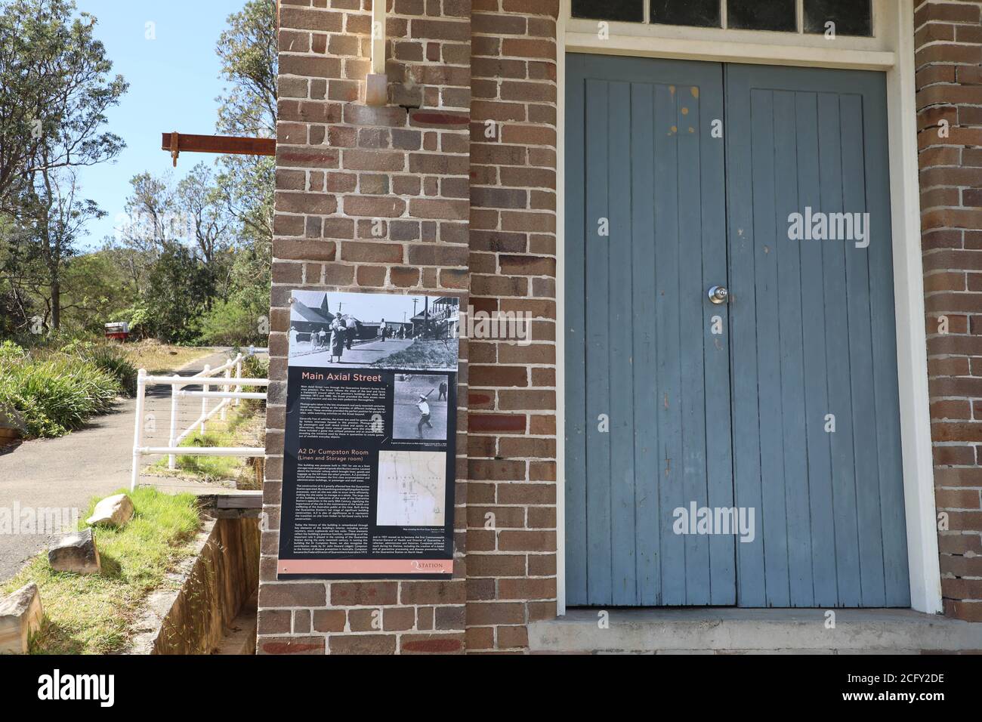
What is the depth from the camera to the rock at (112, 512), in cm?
552.0
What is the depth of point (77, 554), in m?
4.703
